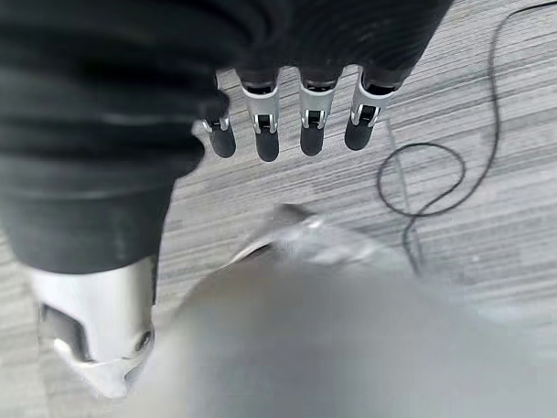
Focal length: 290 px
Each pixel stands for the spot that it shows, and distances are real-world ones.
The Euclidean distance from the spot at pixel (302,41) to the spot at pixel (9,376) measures 1.170 metres.
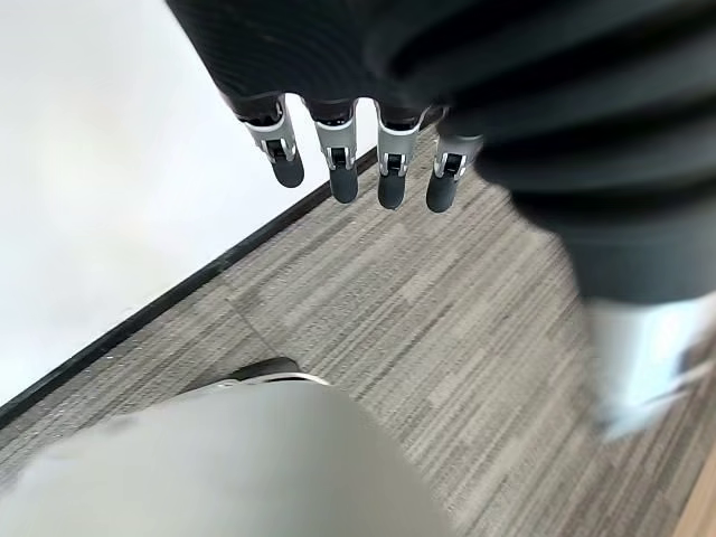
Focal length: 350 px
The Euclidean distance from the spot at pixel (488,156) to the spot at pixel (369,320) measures 0.605 metres.
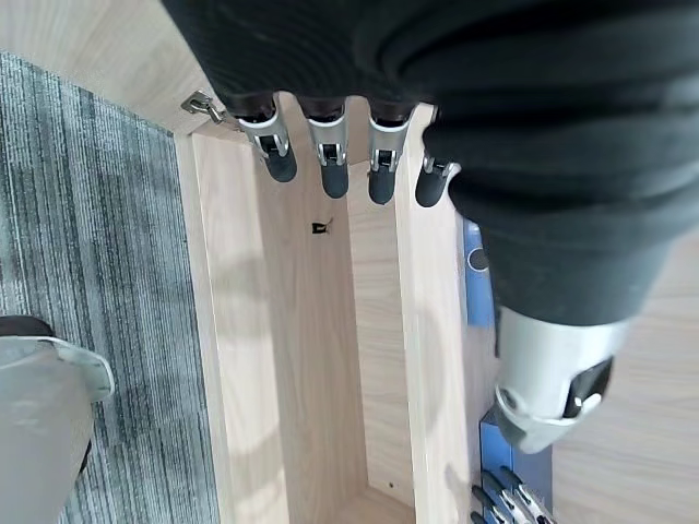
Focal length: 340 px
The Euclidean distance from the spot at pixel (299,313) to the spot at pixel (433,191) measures 0.550 metres.
